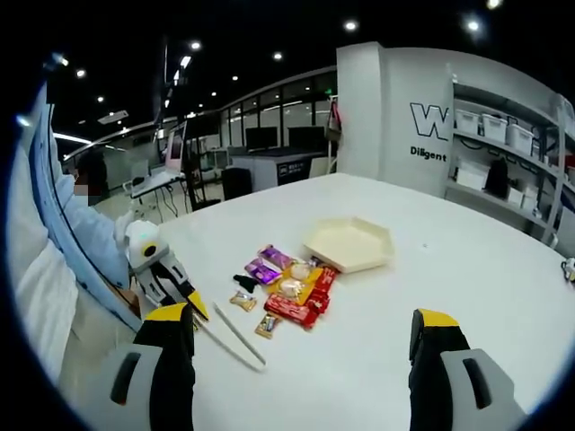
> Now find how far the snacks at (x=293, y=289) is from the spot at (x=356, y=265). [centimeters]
~12.5cm.
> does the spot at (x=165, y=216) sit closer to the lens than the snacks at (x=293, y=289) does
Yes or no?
No.
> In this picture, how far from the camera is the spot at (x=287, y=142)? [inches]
~164.8in.
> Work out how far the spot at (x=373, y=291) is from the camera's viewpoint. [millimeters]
~309mm.
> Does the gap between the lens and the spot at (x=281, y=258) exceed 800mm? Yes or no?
No.
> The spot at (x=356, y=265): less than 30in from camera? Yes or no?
Yes.
